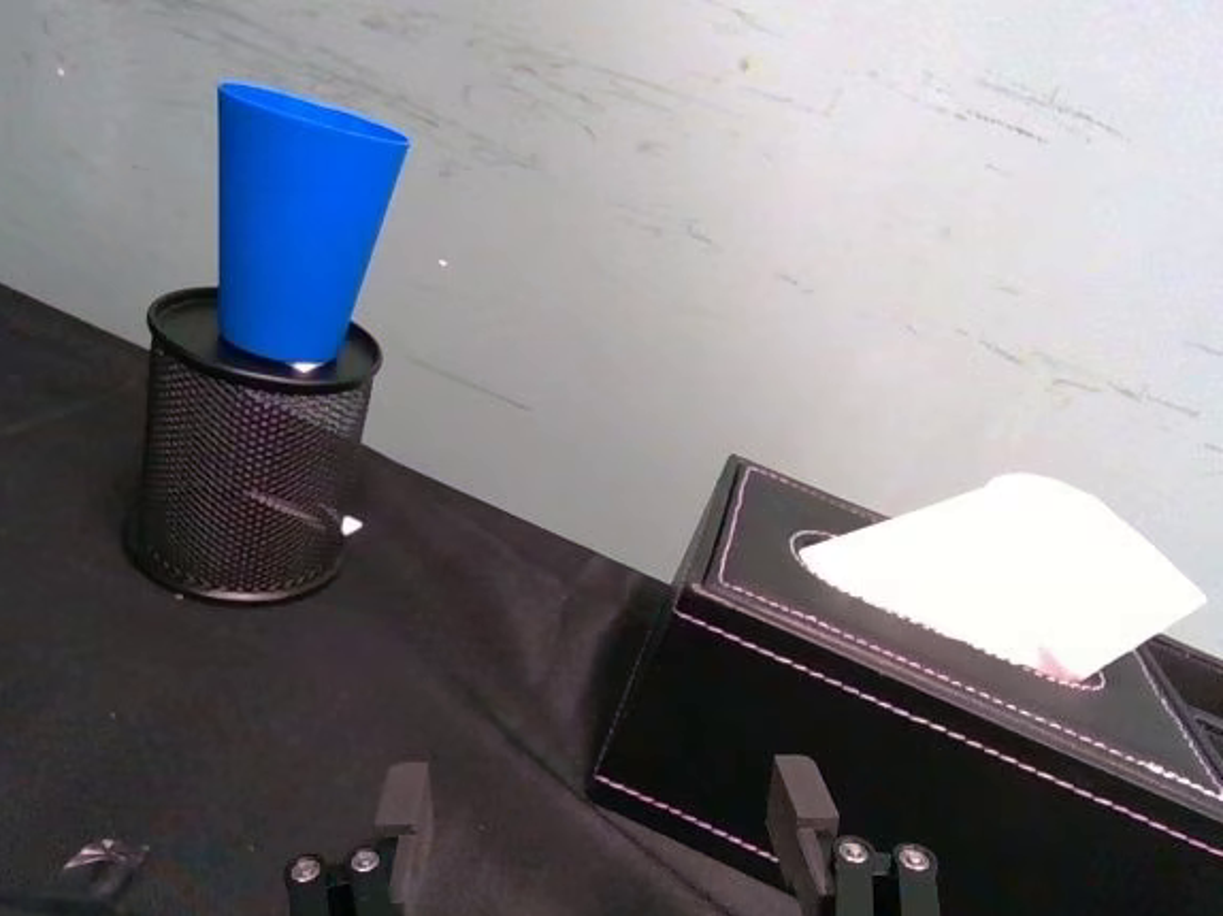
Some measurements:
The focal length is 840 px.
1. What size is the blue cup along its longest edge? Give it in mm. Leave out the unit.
92
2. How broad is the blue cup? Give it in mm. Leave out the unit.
50
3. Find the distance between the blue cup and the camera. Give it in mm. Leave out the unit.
258
